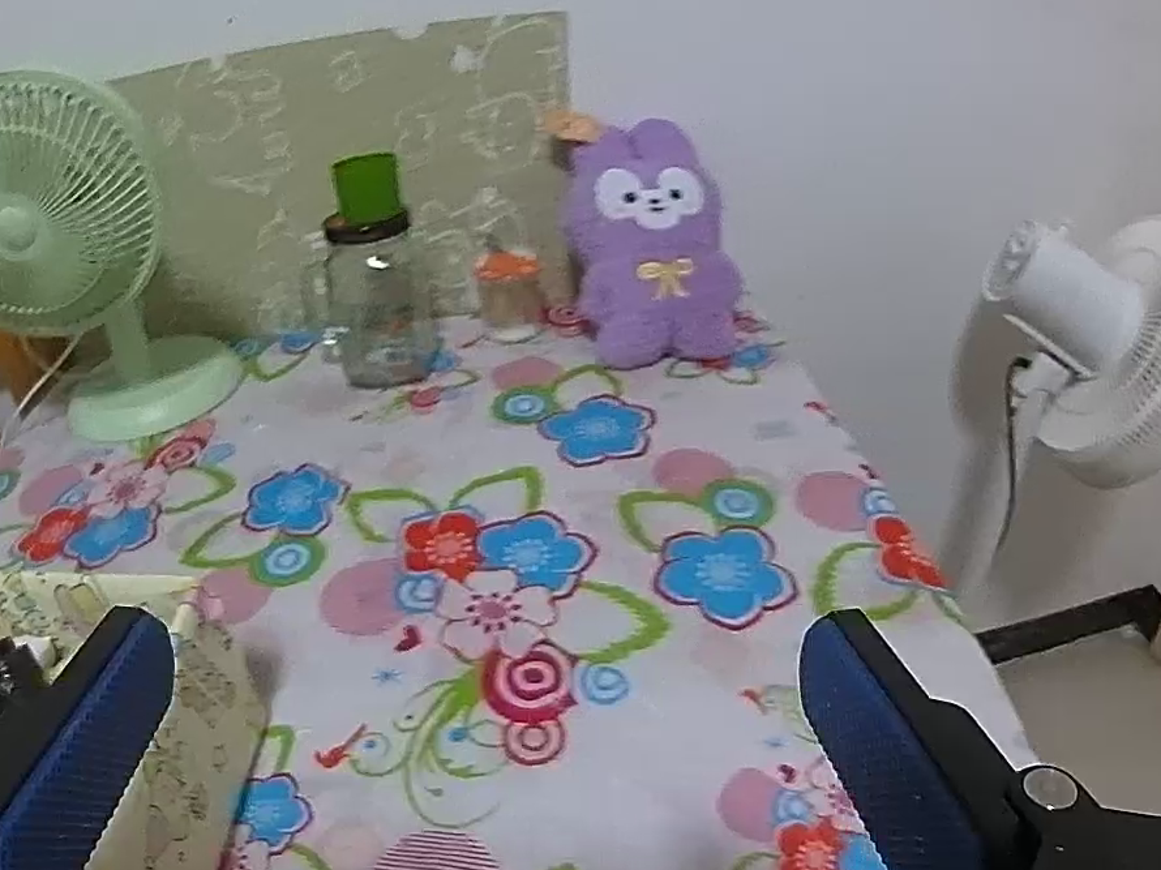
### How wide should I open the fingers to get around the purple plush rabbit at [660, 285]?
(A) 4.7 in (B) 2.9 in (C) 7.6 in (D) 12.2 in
(A)

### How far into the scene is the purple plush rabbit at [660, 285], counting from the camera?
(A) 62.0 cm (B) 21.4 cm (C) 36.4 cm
(A)

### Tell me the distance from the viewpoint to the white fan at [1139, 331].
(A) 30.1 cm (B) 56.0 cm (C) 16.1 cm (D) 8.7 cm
(B)

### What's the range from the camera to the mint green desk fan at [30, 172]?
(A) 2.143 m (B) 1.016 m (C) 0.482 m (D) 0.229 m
(C)

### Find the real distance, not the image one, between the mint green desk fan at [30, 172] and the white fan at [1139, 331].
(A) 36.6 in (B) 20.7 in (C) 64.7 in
(A)

